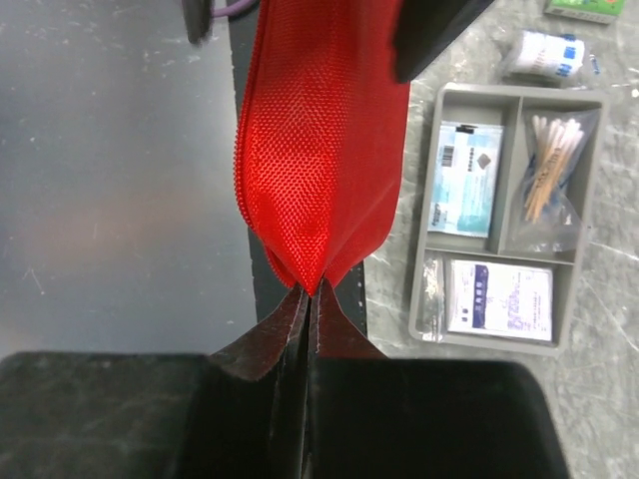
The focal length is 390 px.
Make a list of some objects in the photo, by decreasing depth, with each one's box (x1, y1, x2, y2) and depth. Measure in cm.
1. blue white packet: [428, 122, 503, 238], 37.1 cm
2. small clear plastic bag: [410, 250, 445, 342], 37.0 cm
3. small clear plastic bag: [507, 110, 600, 252], 36.4 cm
4. blue white packet: [446, 260, 553, 341], 36.0 cm
5. gray divided tray: [409, 84, 607, 355], 35.8 cm
6. white bandage roll: [508, 31, 585, 79], 33.0 cm

